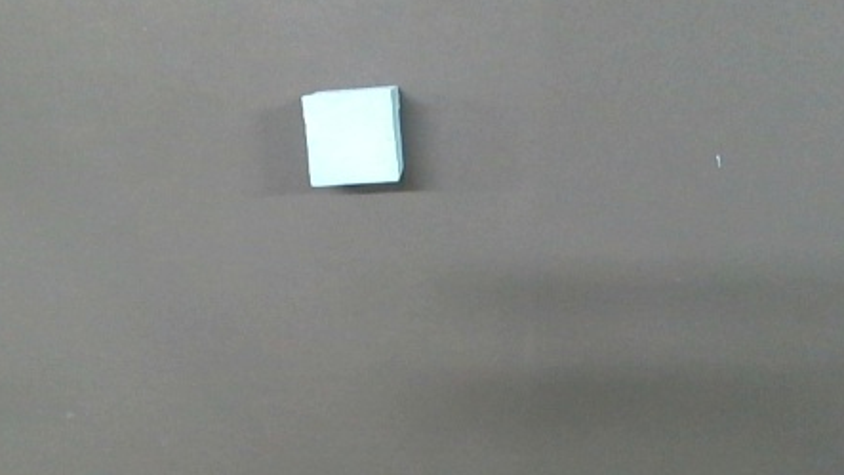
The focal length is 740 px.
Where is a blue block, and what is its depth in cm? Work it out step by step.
Position in the image: (355, 142)
Edge pixels: (306, 140), (399, 133)
Size in pixels = √((399 - 306)² + (140 - 133)²) = 93 px
Real size ≈ 6.2 cm
Depth = focal length × real size / size in pixels = 740 × 6.2 / 93 = 49.3 cm
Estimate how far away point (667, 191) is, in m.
0.536
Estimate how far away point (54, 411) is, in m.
0.614
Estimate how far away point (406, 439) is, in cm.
60.4
